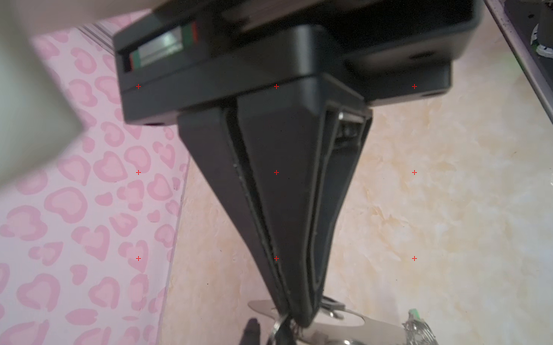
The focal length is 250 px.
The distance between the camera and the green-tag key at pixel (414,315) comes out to 30.2 cm.
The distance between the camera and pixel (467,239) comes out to 31.1 cm.
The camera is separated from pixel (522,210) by 29.6 cm.
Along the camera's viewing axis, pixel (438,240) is 32.6 cm out.
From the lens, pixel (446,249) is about 31.8 cm away.
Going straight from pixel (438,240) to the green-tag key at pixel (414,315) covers 9.2 cm.
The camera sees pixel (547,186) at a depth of 29.3 cm.
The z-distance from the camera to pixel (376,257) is 35.8 cm.
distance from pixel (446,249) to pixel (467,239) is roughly 2.5 cm
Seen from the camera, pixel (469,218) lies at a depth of 31.9 cm.
